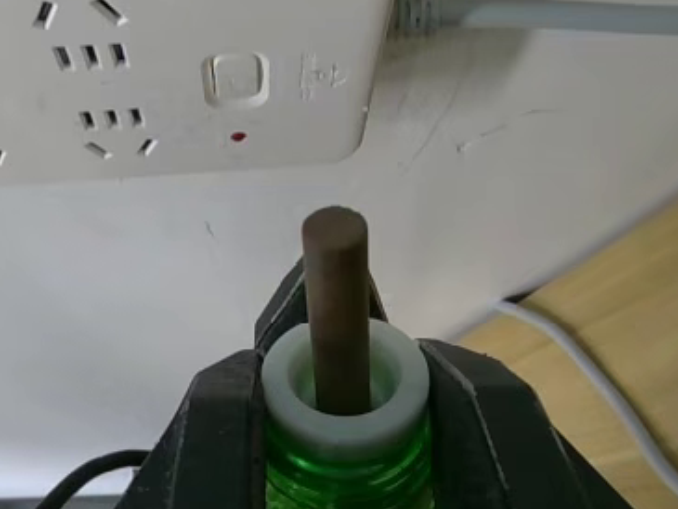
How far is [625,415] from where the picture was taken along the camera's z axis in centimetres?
34.1

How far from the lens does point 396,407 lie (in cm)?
8.6

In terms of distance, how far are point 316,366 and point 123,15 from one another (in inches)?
3.91

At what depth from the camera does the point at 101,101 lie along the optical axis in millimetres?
176

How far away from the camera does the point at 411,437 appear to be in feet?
0.28

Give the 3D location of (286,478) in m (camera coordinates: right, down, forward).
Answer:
(-0.006, 0.028, 0.088)

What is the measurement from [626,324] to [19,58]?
295 millimetres

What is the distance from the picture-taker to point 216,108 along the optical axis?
18.5cm

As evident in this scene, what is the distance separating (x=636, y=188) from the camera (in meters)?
0.33

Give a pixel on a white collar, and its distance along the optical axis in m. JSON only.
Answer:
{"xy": [350, 437], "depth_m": 0.083}

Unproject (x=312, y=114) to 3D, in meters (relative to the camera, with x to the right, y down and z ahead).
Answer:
(-0.007, -0.036, 0.192)

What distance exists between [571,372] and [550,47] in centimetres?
21.1

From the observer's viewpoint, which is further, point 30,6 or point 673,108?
point 673,108

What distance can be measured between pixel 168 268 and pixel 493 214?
0.16m

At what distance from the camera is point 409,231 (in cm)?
35.2

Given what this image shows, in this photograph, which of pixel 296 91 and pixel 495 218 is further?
pixel 495 218

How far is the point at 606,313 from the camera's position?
0.37 metres

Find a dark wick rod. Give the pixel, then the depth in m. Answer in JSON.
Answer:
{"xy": [335, 303], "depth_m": 0.081}

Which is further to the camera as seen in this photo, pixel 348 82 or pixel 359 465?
pixel 348 82
